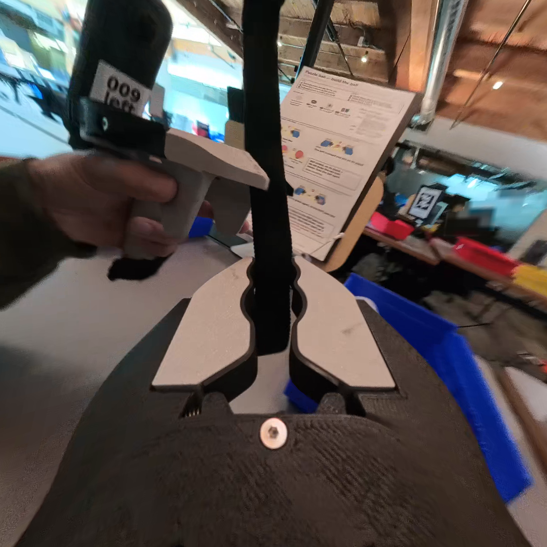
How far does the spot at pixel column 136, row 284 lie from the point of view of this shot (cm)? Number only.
38.8
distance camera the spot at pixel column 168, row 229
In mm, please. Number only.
142
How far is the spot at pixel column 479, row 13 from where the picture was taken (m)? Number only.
2.822
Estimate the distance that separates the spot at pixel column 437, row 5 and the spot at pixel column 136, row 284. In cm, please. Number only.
428.9
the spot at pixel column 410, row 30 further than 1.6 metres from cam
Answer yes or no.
yes
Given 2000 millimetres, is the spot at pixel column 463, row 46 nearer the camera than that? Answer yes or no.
no
